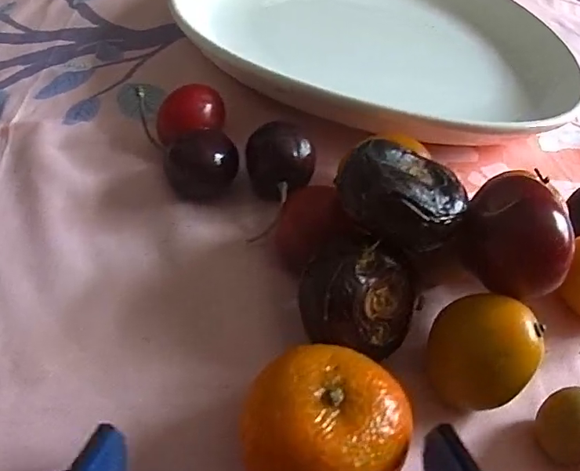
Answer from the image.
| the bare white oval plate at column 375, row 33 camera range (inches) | 11 |
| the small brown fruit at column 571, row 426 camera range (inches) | 5 |
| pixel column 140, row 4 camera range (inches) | 12 |
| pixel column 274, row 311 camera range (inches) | 6 |
